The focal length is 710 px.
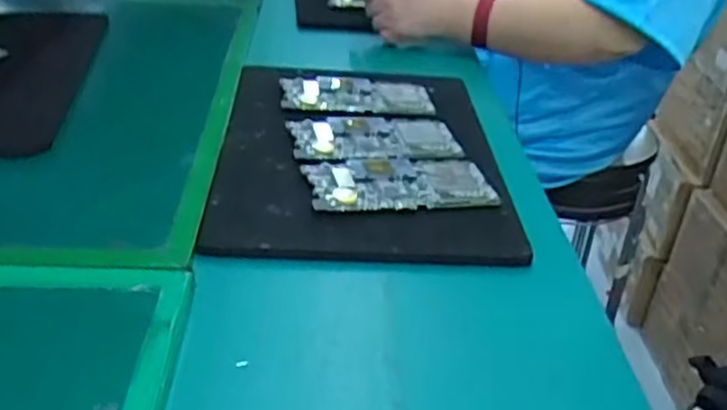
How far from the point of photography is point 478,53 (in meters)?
0.905

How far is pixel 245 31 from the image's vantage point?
882 mm

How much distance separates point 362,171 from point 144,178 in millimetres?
179

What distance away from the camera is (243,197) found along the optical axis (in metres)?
0.559

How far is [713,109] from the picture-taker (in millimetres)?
1395

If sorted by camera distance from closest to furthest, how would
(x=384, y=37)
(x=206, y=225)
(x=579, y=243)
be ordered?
(x=206, y=225) → (x=384, y=37) → (x=579, y=243)

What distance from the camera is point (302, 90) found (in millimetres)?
728

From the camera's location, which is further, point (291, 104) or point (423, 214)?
point (291, 104)

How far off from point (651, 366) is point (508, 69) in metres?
0.928

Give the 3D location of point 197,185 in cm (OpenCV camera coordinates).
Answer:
(-13.0, -1.5, 56.1)

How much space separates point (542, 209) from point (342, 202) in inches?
6.60

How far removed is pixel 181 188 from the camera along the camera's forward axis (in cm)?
56.4

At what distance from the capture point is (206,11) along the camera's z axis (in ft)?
3.166

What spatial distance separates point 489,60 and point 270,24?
0.285 meters

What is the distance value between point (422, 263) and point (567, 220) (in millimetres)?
694

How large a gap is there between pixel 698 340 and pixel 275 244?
1079 millimetres

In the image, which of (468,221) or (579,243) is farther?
(579,243)

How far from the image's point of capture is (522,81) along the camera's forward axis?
951mm

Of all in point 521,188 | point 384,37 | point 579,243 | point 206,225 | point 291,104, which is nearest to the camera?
point 206,225

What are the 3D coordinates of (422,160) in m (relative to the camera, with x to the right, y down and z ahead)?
(0.052, -0.039, 0.629)

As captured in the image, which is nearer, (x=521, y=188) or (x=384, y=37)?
(x=521, y=188)

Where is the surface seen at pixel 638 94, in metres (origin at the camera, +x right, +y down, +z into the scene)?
(0.392, -0.158, 1.019)

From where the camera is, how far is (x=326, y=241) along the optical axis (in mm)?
535
